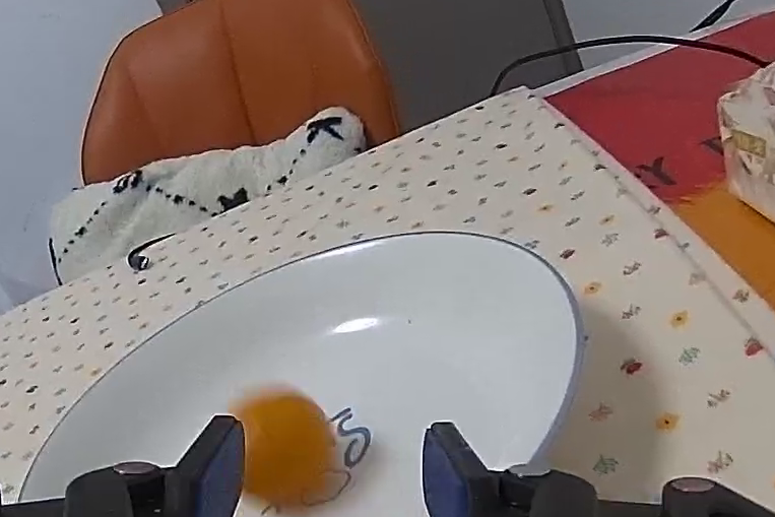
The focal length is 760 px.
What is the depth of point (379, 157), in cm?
55.8
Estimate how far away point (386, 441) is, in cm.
26.0
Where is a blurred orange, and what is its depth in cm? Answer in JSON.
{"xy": [289, 454], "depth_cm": 23.5}
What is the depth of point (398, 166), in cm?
52.2
